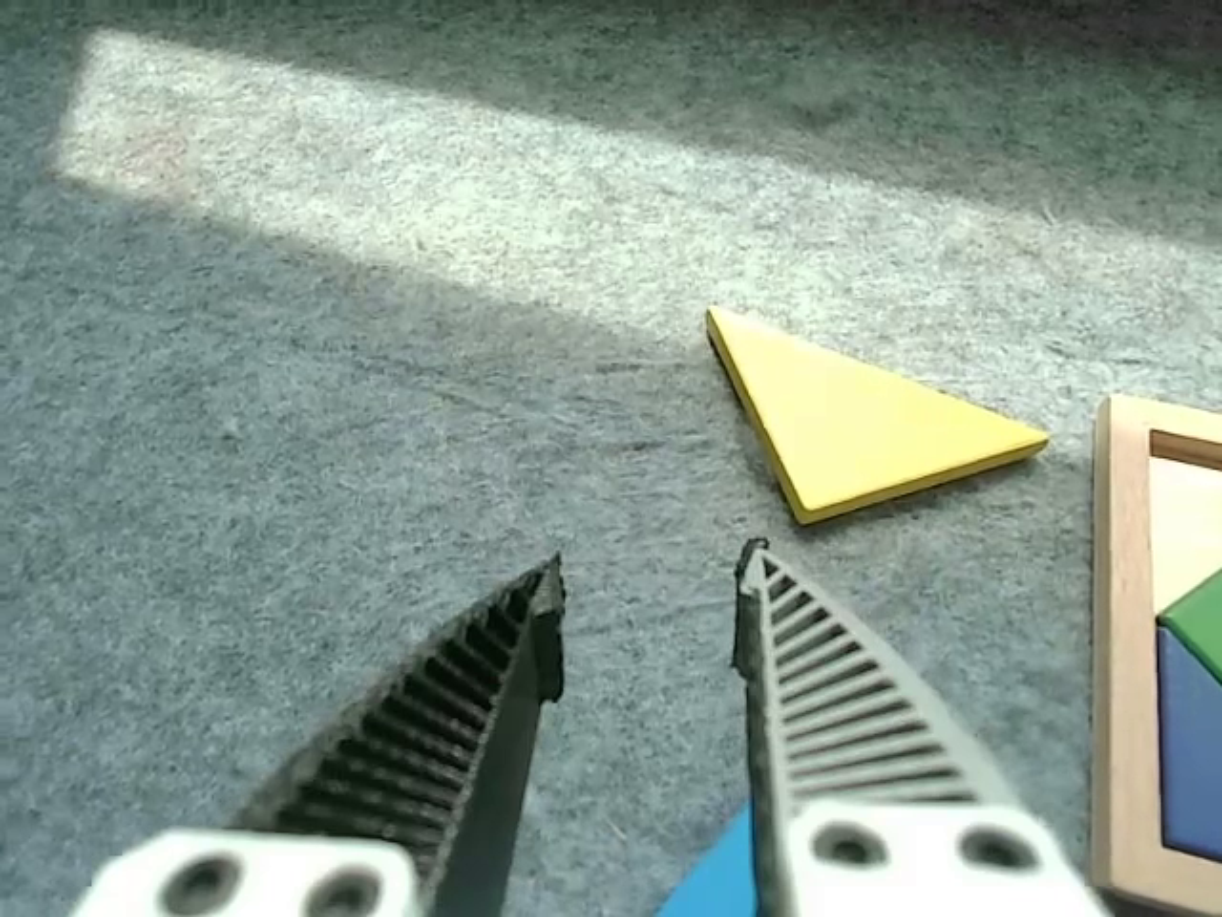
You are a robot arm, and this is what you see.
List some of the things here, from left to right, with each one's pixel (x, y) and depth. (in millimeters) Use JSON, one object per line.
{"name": "yellow triangle block", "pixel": [841, 434], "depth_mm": 219}
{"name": "wooden puzzle tray", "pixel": [1158, 543], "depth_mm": 210}
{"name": "blue block", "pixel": [1190, 696], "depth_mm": 185}
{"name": "green block", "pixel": [1196, 618], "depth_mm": 192}

